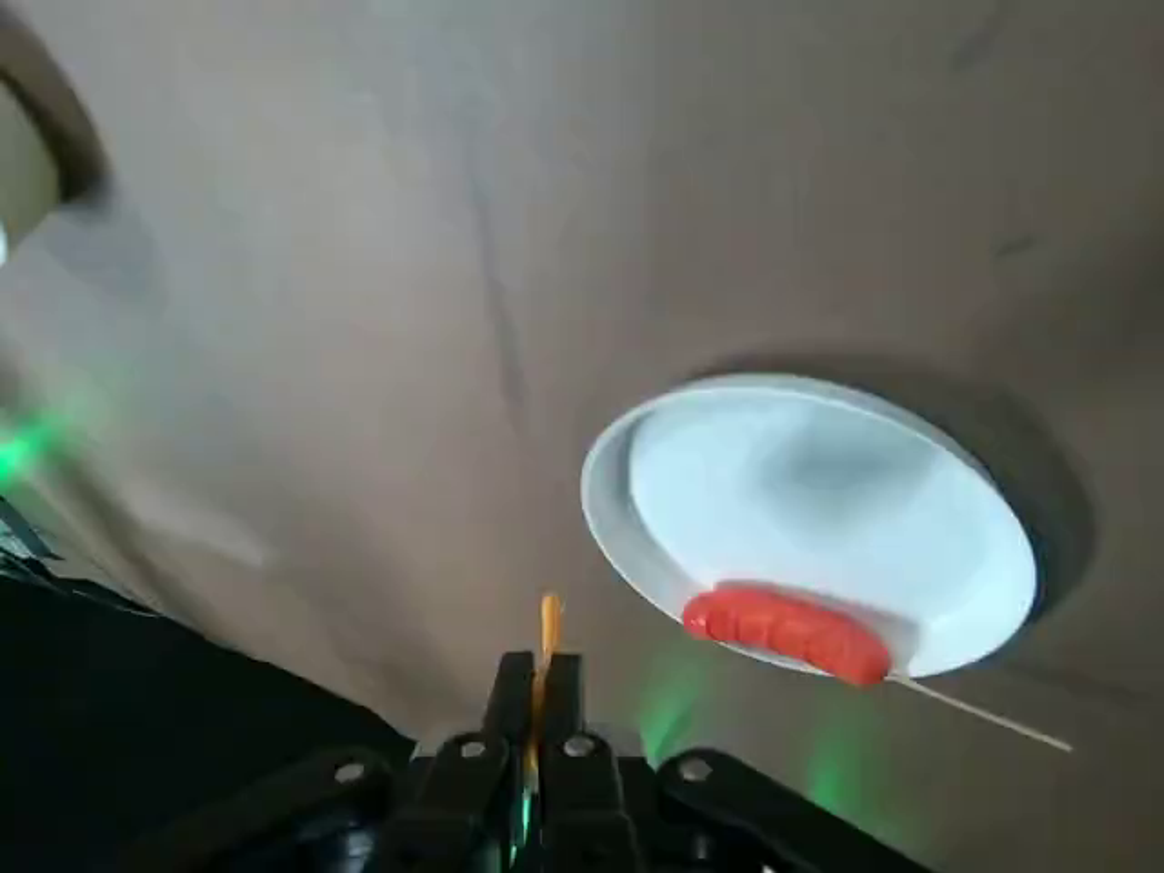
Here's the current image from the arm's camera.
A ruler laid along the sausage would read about 10cm.
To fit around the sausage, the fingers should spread 3cm.
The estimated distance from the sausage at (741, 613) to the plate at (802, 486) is 8cm.
